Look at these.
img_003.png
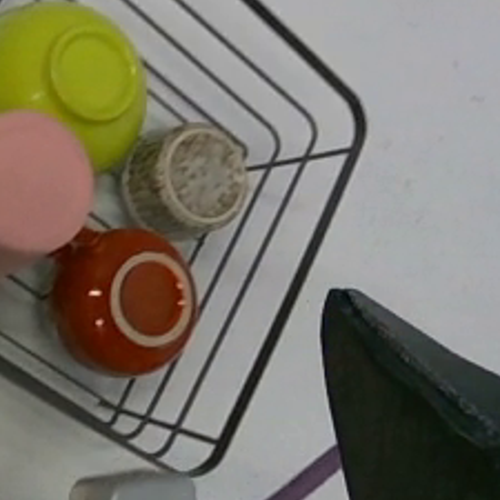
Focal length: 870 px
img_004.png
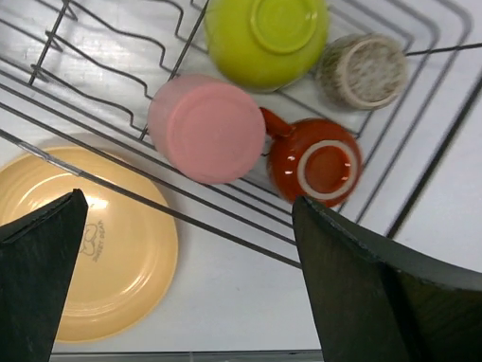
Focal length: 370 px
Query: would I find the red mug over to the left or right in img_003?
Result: Left.
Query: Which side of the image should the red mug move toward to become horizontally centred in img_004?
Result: Left.
